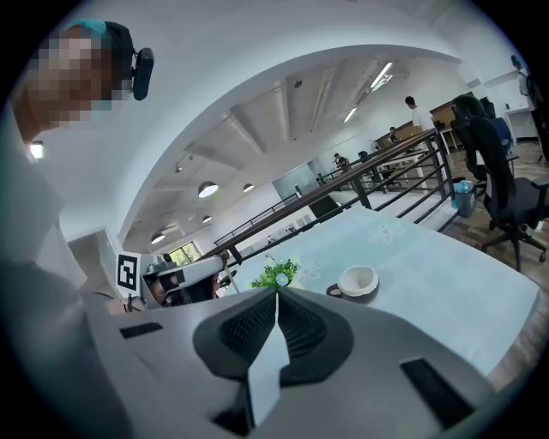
Let me know the depth of the surface at (213, 185). Tell me briefly.
=> 2.69 meters, roughly.
For this photo, is the surface at (244, 130) or the surface at (363, 267) closer to the camera? Answer in a sentence.
=> The surface at (363, 267) is closer to the camera.
From the camera's viewpoint, is the surface at (219, 215) closer in than the surface at (335, 143)?
=> no
Check whether the distance from the camera to the surface at (256, 173) exceeds 10 meters.
=> no
Give the depth of the surface at (292, 188) relative to the camera. Answer in a sentence.
=> It's 6.20 meters away.
Based on this photo, what's the distance between the surface at (292, 188) and the surface at (363, 267)? Answer in a sentence.
=> I'd say 6.18 meters.
